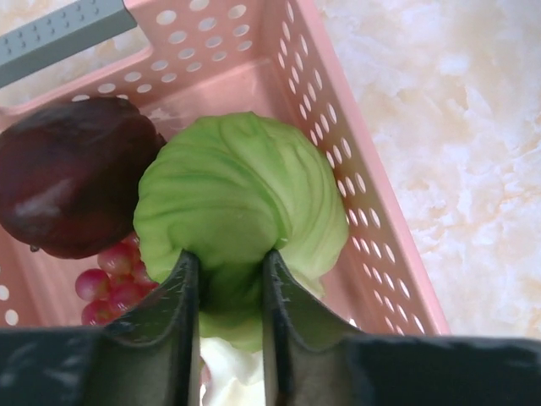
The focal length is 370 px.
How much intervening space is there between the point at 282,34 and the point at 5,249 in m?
0.198

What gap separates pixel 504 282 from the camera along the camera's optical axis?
0.704ft

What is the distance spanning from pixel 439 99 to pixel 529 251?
100mm

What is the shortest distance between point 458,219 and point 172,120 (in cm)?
17.7

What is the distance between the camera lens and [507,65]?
0.217 meters

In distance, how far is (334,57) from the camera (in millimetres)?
132

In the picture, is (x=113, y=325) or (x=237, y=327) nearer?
(x=113, y=325)

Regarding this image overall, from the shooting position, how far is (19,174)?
0.142 metres

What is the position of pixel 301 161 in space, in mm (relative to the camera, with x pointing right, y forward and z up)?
(11, 141, 16)

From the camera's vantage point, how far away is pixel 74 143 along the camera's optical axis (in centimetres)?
14.6

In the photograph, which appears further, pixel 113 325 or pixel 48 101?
pixel 48 101

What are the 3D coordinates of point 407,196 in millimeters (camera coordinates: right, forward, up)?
(78, 216, 4)

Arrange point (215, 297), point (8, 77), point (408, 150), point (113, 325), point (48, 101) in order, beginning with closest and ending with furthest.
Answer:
point (113, 325), point (215, 297), point (8, 77), point (48, 101), point (408, 150)

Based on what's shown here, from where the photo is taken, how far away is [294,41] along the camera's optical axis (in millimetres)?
155

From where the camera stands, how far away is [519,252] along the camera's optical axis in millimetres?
215

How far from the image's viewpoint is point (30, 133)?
14.6 centimetres

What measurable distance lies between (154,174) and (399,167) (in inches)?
5.65

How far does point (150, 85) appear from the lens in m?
0.195

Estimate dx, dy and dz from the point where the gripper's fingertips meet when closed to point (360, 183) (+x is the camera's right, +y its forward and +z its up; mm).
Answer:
(50, 1, 29)

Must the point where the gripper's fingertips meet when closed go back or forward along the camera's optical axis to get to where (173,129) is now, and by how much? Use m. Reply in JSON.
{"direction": "forward", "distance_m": 0.068}

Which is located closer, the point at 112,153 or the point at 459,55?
the point at 112,153

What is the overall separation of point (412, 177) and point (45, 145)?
189 millimetres

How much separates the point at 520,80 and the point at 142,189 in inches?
8.56

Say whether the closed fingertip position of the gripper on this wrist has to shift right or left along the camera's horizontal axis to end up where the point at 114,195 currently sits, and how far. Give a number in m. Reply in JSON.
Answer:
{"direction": "left", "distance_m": 0.054}

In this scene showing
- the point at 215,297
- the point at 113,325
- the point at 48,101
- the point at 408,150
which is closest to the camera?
the point at 113,325

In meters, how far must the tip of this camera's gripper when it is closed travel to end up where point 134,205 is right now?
0.055

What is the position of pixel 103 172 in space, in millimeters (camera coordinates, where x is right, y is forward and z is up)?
(-71, 150, 13)
